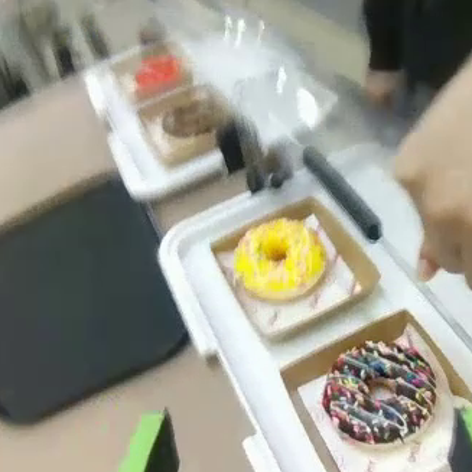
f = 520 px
For my lab report, what is the width of the donut @ (370,420)?
(A) 9 cm
(B) 15 cm
=> A
please estimate depth for the white paper @ (273,316)
(A) 33 cm
(B) 51 cm
=> B
For this image, determine the depth of the donut @ (370,420).
(A) 39 cm
(B) 65 cm
=> A
If you measured straight from the donut @ (370,420) to the white paper @ (273,316) with a ruler, what would you get?
(A) 16 cm
(B) 7 cm
(C) 5 cm
(D) 11 cm
=> A
